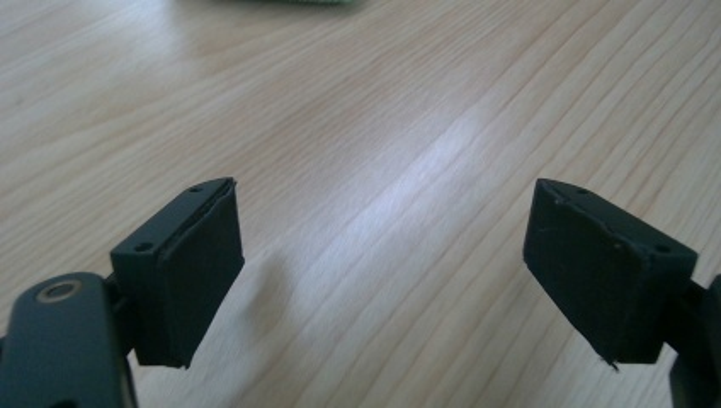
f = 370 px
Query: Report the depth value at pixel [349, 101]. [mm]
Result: About 151 mm.
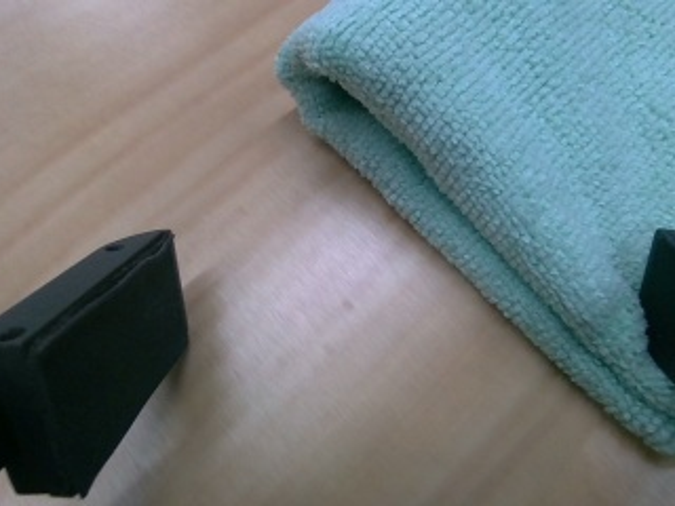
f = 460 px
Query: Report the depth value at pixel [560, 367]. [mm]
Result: About 89 mm.
